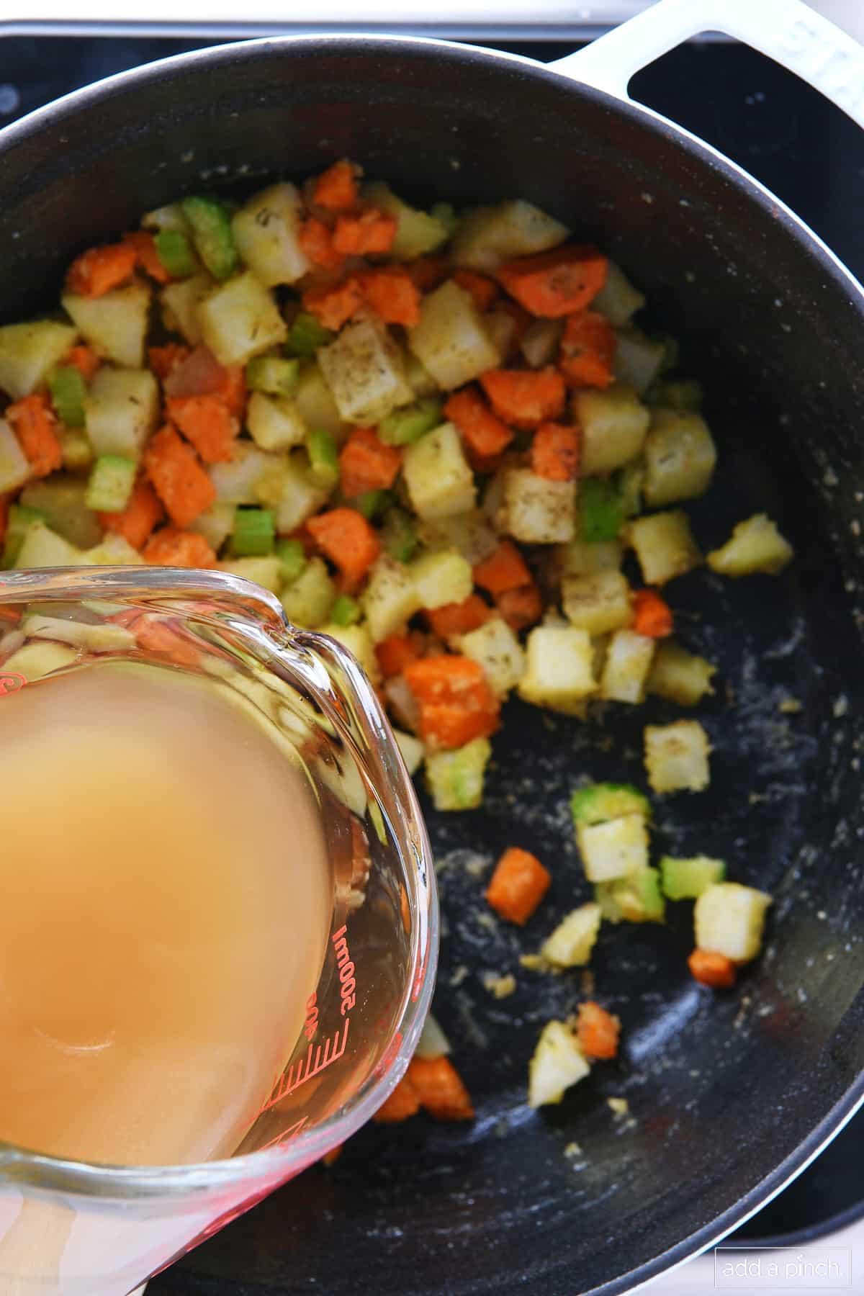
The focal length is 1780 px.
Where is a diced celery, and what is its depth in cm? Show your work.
Position in the image: (212, 235)
Endpoints: (197, 197), (227, 278)
Size in the image = √((227 − 197)² + (278 − 197)²) = 86 px
Real size ≈ 2.1 cm
Distance = focal length × real size ÷ size in the image = 1780 × 2.1 ÷ 86 = 43.5 cm
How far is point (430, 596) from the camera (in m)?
0.452
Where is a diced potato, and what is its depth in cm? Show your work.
Position in the image: (504, 235)
Endpoints: (452, 245), (565, 226)
Size in the image = √((565 − 452)² + (245 − 226)²) = 115 px
Real size ≈ 2.8 cm
Distance = focal length × real size ÷ size in the image = 1780 × 2.8 ÷ 115 = 43.3 cm
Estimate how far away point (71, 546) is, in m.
0.442
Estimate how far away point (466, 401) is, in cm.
45.2
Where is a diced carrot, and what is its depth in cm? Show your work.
Position in the image: (556, 280)
Endpoints: (504, 286), (605, 272)
Size in the image = √((605 − 504)² + (286 − 272)²) = 102 px
Real size ≈ 2.5 cm
Distance = focal length × real size ÷ size in the image = 1780 × 2.5 ÷ 102 = 43.6 cm
